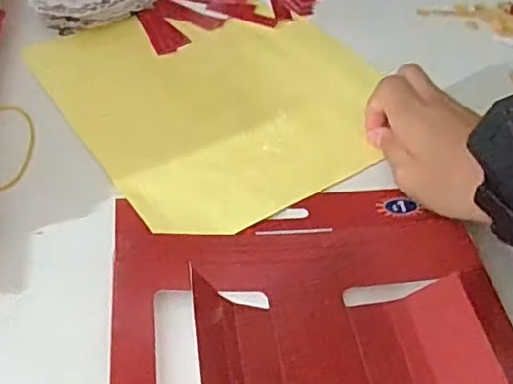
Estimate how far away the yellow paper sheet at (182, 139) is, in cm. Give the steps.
Opposite edges: (35, 76), (380, 76)
Real size ≈ 23.9 cm
Size in the image = 380 - 35 = 345 px
Focal length ≈ 610 px
Depth = focal length · real size / size in the image = 610 · 23.9 / 345 = 42.3 cm
